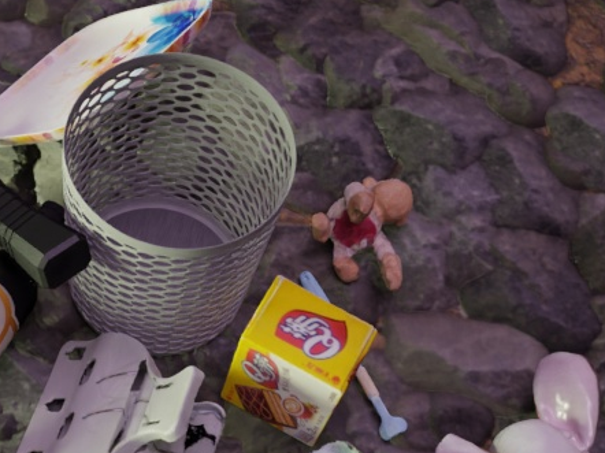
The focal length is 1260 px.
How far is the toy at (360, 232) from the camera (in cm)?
100.6
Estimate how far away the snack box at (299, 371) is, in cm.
92.4
